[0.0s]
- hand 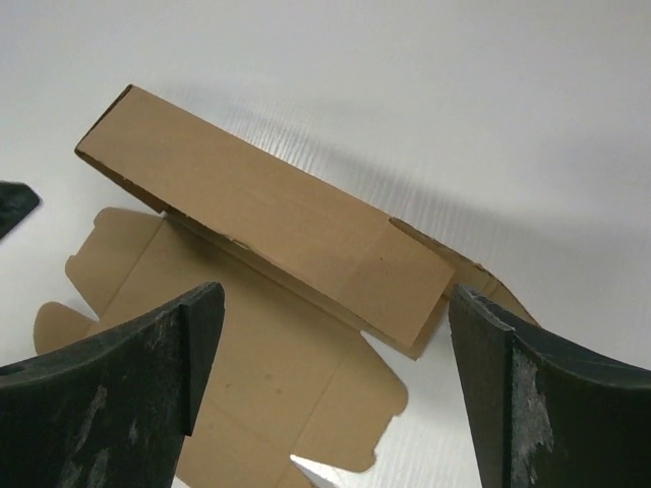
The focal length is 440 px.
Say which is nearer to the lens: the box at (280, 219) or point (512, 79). The box at (280, 219) is closer to the camera.
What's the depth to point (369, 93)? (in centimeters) Close to 32.7 centimetres.
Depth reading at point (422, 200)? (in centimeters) It's roughly 30.0 centimetres from the lens.
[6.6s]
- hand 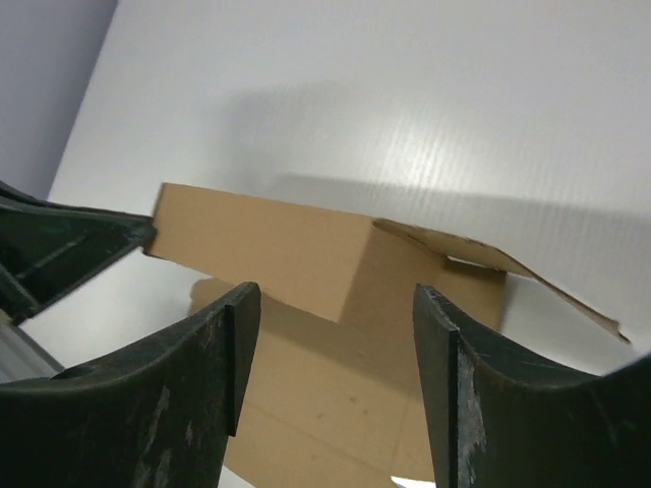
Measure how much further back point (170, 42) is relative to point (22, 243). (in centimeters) Around 25.7 centimetres, I think.
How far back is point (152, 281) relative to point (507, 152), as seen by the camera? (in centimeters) Close to 17.6 centimetres.
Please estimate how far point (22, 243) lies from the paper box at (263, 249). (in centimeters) 15.0 centimetres or so.
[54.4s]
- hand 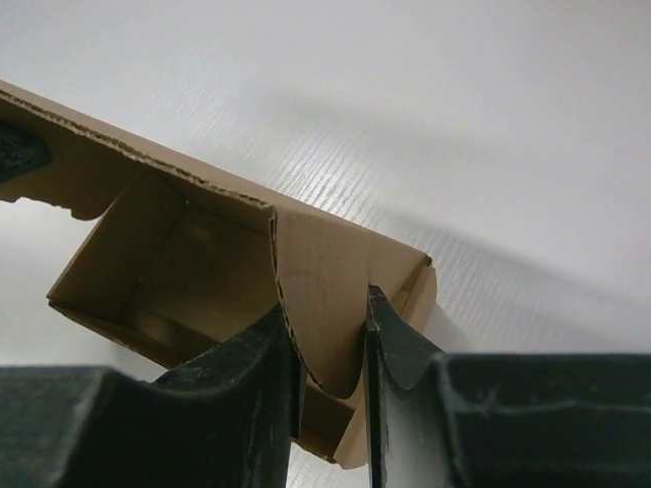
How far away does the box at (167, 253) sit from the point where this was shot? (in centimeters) Roughly 29.0 centimetres.
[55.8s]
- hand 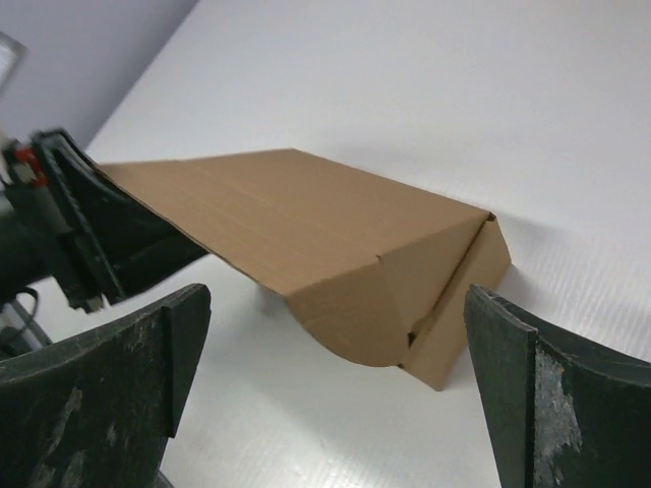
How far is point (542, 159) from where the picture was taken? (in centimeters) It's 28.4 centimetres away.
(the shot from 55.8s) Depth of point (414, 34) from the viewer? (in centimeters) I'd say 41.1 centimetres.
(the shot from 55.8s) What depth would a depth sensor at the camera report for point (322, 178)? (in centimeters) About 26.9 centimetres from the camera.
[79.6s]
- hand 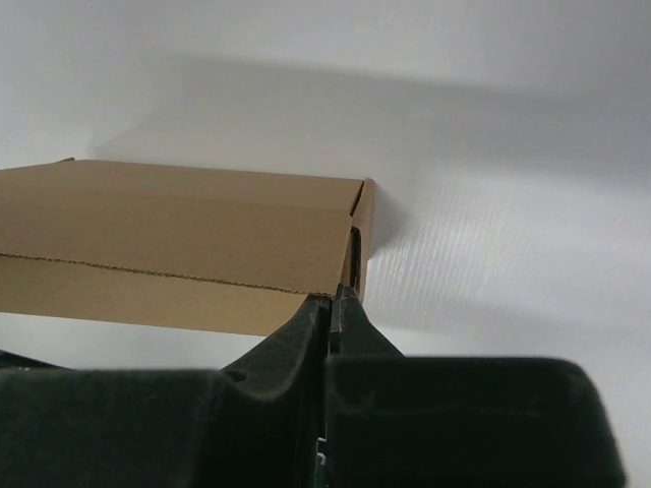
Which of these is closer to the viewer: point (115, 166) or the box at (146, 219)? Should be the box at (146, 219).
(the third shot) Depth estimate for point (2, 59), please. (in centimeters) Looks like 43.7 centimetres.
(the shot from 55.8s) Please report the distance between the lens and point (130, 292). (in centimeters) About 28.3 centimetres from the camera.
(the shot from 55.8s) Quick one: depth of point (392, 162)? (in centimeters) Point (392, 162) sits about 35.0 centimetres away.
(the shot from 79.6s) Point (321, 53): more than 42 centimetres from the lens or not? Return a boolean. false
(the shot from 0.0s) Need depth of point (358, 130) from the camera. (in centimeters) Looks like 32.2 centimetres.
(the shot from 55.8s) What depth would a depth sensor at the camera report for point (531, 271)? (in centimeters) It's 25.5 centimetres away.
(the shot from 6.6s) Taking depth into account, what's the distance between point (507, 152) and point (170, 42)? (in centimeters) I'd say 43.0 centimetres.
